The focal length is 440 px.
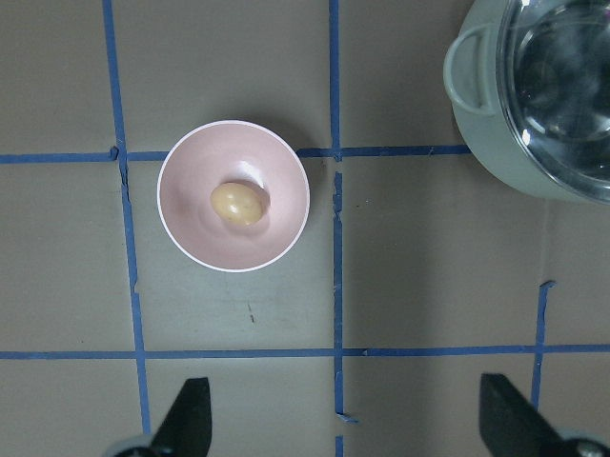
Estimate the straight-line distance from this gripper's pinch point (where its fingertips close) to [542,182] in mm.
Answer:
306

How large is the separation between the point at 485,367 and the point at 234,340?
0.305 metres

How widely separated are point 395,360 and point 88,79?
1.556 ft

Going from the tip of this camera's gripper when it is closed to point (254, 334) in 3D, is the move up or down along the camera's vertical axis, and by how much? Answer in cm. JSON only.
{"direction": "down", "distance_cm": 6.8}

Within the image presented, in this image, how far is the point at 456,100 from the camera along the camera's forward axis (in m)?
0.361

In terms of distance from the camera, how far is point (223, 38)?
0.470 meters

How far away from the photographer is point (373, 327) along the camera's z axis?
0.527 metres

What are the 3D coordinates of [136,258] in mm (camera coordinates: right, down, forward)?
(-199, 33, 517)

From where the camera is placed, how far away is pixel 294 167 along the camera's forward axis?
0.433 meters

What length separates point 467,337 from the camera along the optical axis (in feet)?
1.730

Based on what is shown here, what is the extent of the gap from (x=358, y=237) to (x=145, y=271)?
253 mm

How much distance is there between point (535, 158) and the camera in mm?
356

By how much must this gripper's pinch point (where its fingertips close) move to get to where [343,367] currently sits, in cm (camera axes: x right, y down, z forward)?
(3.1, 11.0, 37.7)

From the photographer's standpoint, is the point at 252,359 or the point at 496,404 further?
the point at 252,359

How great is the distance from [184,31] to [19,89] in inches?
7.62

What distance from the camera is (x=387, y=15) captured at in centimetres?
46.3

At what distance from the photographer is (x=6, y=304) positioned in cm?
52.8

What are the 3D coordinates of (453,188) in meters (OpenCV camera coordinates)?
(0.163, -0.046, 0.495)

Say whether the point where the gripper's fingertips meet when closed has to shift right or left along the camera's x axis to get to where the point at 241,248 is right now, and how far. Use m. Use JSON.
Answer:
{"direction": "left", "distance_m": 0.084}

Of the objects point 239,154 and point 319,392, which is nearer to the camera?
point 239,154

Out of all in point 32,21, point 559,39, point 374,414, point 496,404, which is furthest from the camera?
point 374,414

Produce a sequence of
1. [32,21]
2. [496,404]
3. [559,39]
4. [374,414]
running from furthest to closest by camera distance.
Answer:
[374,414] > [32,21] > [559,39] > [496,404]

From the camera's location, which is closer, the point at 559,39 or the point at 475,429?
the point at 559,39

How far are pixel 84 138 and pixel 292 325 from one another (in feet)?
1.041

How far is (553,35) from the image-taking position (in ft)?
1.387

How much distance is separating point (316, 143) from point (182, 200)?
0.158m

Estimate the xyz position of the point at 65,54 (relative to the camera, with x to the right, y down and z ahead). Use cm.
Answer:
(-26.1, -19.0, 47.5)
